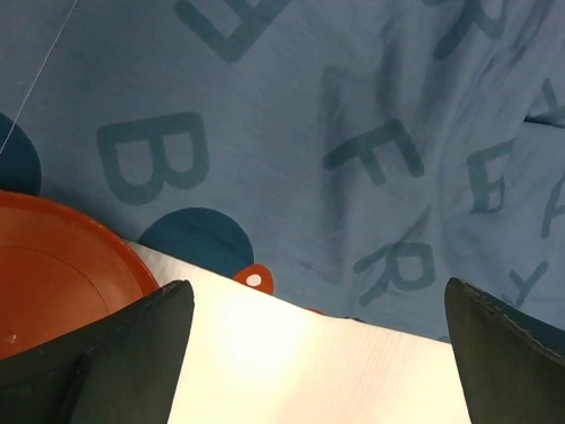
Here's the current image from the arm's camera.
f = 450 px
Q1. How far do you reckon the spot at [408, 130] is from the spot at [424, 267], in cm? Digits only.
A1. 10.1

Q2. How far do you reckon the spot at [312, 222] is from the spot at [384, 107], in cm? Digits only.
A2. 8.7

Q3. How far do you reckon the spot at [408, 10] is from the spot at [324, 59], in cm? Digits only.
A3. 6.4

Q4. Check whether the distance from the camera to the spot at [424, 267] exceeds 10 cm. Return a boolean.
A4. true

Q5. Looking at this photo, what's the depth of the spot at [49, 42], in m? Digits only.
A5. 0.230

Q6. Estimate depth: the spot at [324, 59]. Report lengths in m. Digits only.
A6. 0.268

